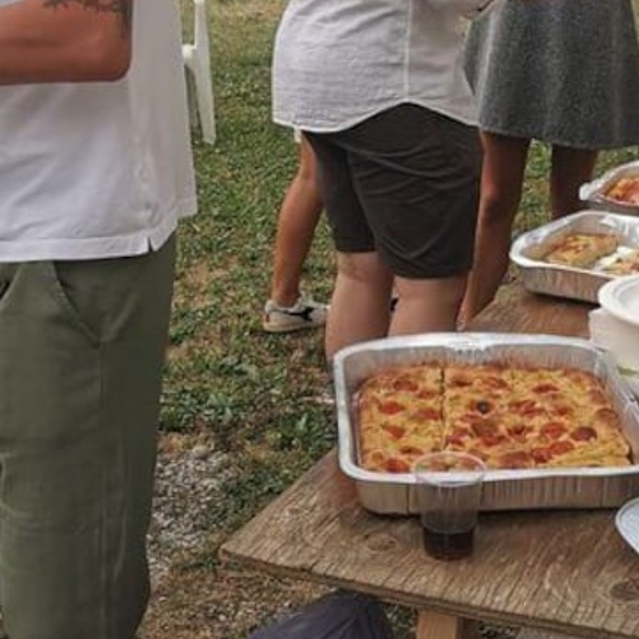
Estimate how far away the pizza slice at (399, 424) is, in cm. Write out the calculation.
Endpoints: (399, 365), (399, 473)
Physical span ≈ 14.3 cm
Span in the image = 473 − 365 = 108 px
Focal length ≈ 1310 px
Distance from the camera = focal length × physical span ÷ span in the image = 1310 × 14.3 ÷ 108 = 173.5 cm
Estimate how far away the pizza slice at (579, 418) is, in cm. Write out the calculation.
Endpoints: (526, 371), (630, 464)
Physical span ≈ 18.2 cm
Span in the image = √((630 − 526)² + (464 − 371)²) = 140 px
Distance from the camera = focal length × physical span ÷ span in the image = 1310 × 18.2 ÷ 140 = 170.3 cm
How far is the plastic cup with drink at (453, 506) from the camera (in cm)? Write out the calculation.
Endpoints: (448, 451), (448, 560)
Physical span ≈ 11.7 cm
Span in the image = 560 − 451 = 109 px
Distance from the camera = focal length × physical span ÷ span in the image = 1310 × 11.7 ÷ 109 = 140.6 cm
